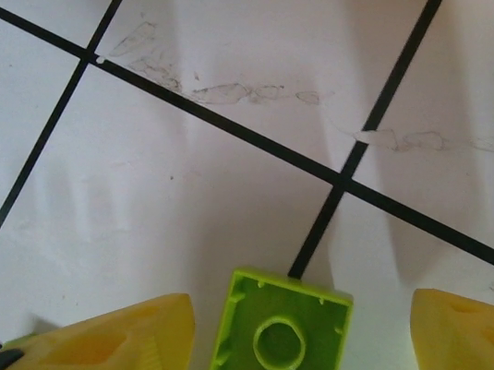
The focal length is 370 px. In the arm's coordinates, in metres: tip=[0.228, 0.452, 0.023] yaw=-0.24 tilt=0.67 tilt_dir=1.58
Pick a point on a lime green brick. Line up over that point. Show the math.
Lime green brick: at (279, 344)
Spot straight below the gripper: (305, 307)
Gap right in the image ~ -0.008 m
Gap up in the image ~ -0.010 m
Image right, in the arm's axes = (cos(yaw), sin(yaw)) = (cos(-0.24), sin(-0.24)) = (0.971, -0.238)
Image up, in the arm's axes = (-sin(yaw), cos(yaw)) = (0.238, 0.971)
Move = gap right * image right + gap up * image up = -0.008 * (0.971, -0.238) + (-0.010) * (0.238, 0.971) = (-0.010, -0.008) m
Target = tip + move = (0.228, 0.452) + (-0.010, -0.008) = (0.218, 0.444) m
Distance to move = sqrt((-0.010)**2 + (-0.008)**2) = 0.013 m
Lined up to begin with (within 0.02 m)? 0.013 < 0.02, so yes
